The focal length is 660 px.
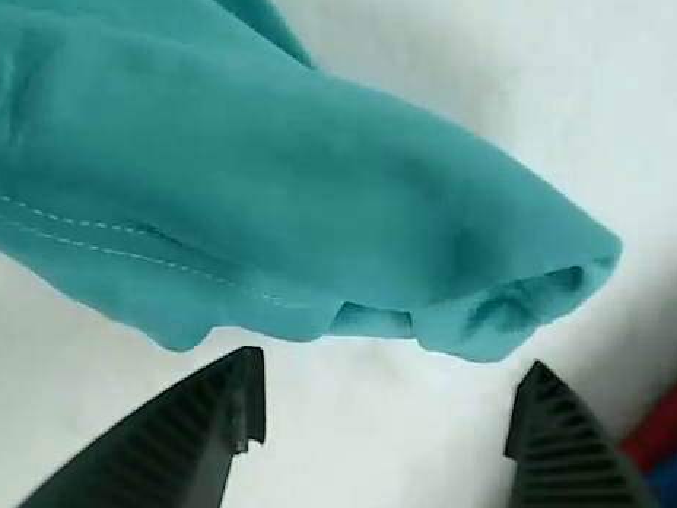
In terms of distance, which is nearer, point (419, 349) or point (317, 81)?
point (317, 81)

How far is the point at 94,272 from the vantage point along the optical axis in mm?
146

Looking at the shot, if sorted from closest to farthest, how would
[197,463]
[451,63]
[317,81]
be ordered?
[197,463] < [317,81] < [451,63]

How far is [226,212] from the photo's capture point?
13.4 cm

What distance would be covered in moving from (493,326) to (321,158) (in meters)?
0.058

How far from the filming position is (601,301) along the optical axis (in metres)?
0.182

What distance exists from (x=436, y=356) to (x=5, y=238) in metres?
0.111

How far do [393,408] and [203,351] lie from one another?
0.054 m

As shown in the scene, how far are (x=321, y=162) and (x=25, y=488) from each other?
119mm

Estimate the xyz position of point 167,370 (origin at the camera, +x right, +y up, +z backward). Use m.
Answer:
(-0.045, -0.030, -0.168)

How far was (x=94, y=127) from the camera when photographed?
0.440 ft

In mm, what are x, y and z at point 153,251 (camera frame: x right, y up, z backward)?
(-41, 1, -144)

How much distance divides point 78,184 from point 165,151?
0.021 meters

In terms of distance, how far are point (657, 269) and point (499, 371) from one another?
0.050 metres

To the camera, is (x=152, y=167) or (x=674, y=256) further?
(x=674, y=256)

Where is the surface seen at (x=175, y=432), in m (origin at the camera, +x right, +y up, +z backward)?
(-0.026, -0.029, -0.104)

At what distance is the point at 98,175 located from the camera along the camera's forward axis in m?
0.135

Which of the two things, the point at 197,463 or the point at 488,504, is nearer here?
the point at 197,463

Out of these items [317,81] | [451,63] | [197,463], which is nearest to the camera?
[197,463]

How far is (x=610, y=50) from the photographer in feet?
0.551

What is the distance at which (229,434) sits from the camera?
11.6 centimetres

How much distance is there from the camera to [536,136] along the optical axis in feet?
0.556

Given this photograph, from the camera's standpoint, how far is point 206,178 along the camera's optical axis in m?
0.133
